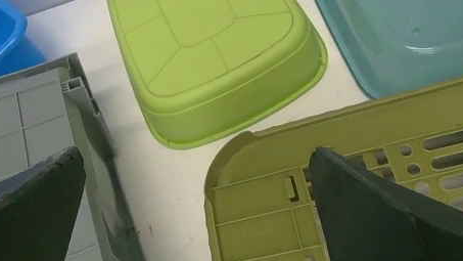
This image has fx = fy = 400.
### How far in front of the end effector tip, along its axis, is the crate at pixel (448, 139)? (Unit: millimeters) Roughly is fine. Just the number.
92

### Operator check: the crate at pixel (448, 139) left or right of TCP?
right

